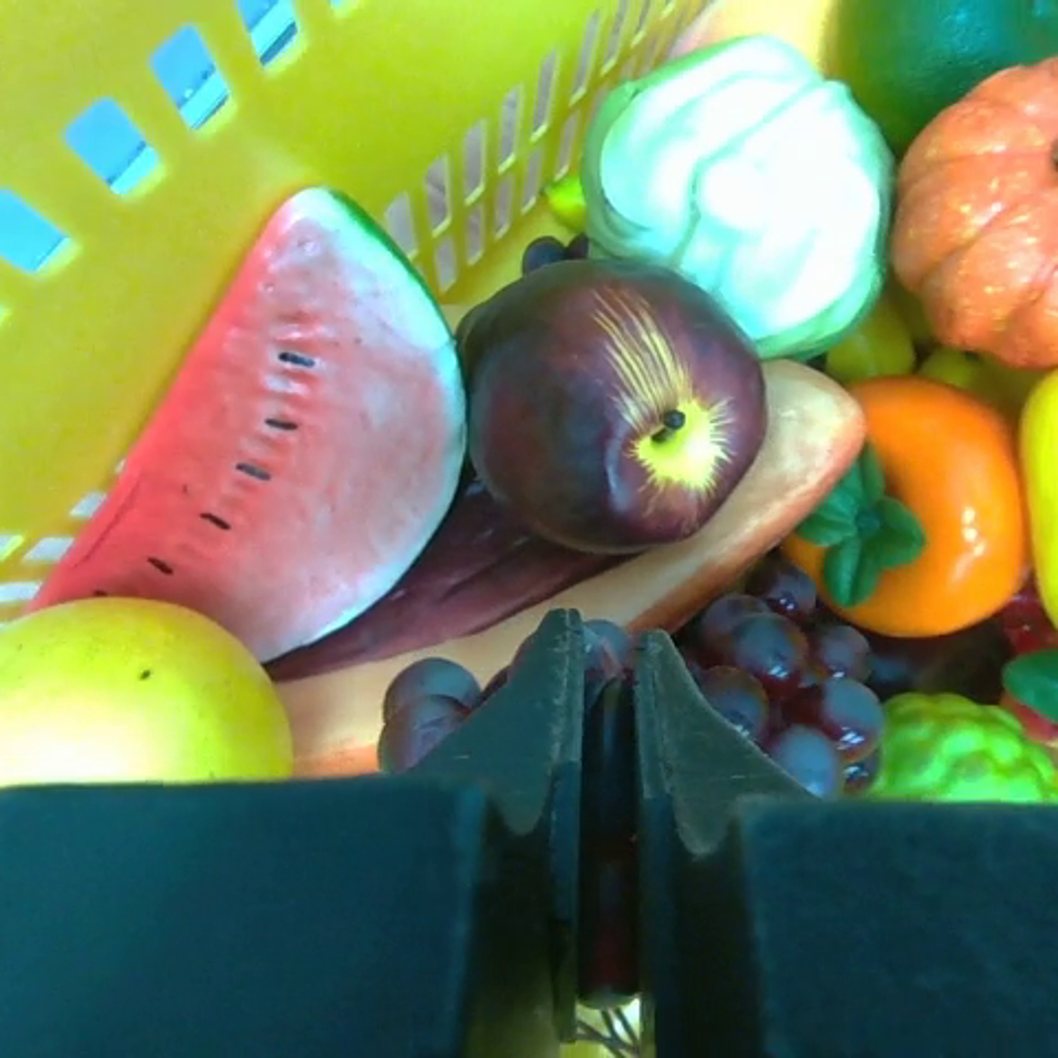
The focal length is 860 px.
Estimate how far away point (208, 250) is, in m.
0.161
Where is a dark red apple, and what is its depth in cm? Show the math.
Pixel: (616, 413)
Endpoints: (471, 418), (763, 390)
Size in the image = √((763 - 471)² + (418 - 390)²) = 293 px
Real size ≈ 7.2 cm
Depth = focal length · real size / size in the image = 860 · 7.2 / 293 = 21.1 cm
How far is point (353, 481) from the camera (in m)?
0.213
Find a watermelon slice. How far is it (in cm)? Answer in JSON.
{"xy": [292, 472], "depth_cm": 20.5}
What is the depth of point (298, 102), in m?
0.152
